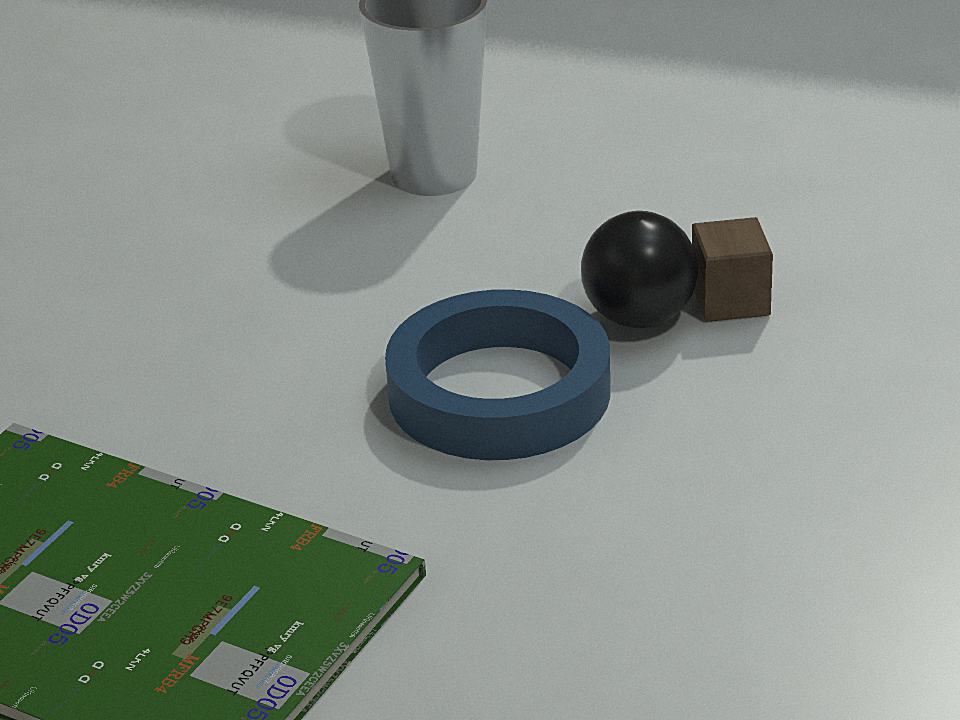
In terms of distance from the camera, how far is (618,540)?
3.172 ft

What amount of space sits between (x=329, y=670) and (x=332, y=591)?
0.140ft

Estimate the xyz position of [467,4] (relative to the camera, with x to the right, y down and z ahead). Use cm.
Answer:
(-0.7, -18.9, 119.3)

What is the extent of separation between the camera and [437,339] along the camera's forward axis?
1072 millimetres

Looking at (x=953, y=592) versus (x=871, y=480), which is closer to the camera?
(x=953, y=592)

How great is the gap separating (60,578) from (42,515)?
4.5 centimetres

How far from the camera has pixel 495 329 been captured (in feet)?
3.56

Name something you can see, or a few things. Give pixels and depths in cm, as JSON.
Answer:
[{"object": "ball", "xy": [639, 269], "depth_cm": 106.2}, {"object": "block", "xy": [732, 269], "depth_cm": 108.4}]

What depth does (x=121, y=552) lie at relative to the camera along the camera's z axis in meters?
0.96

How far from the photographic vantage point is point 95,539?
3.173 ft

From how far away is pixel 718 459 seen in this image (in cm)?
101.0

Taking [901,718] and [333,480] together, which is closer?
[901,718]

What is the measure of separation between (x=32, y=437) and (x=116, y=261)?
16.6cm

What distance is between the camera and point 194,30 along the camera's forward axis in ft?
4.55

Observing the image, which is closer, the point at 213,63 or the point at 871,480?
the point at 871,480

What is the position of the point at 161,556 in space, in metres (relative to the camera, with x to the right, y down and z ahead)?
(-0.135, 0.084, 0.956)

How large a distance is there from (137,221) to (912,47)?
18.48 inches

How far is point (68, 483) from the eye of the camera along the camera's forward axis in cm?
100.0
